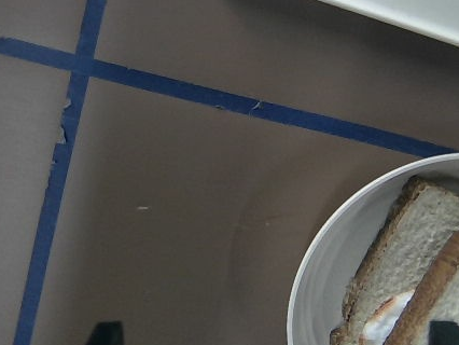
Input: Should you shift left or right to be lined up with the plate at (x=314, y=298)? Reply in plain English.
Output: Aligning the TCP with the plate at (x=314, y=298) requires a shift to the right.
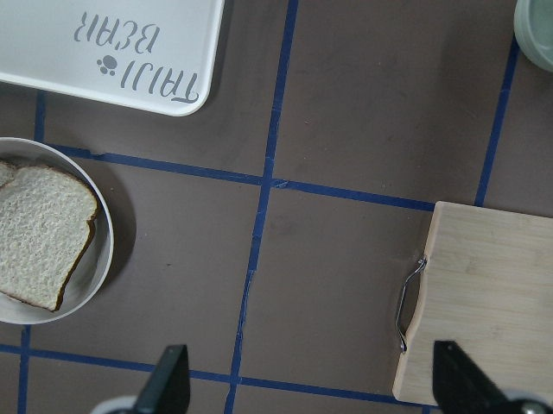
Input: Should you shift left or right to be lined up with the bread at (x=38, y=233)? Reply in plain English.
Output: Aligning the TCP with the bread at (x=38, y=233) requires a shift to the left.
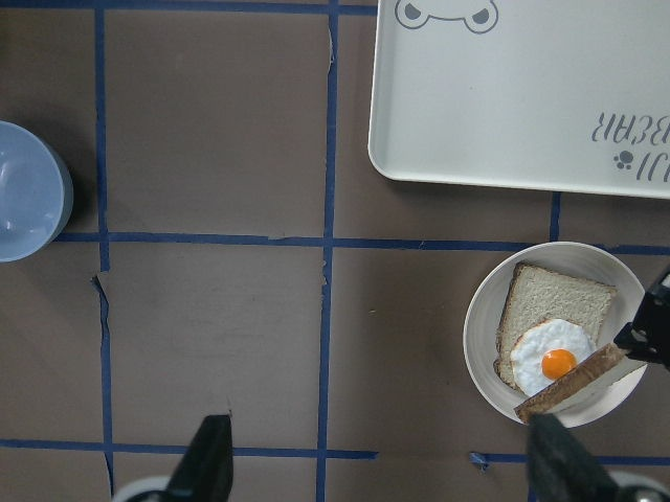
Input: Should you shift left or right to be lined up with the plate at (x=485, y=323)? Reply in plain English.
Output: Aligning the TCP with the plate at (x=485, y=323) requires a shift to the right.
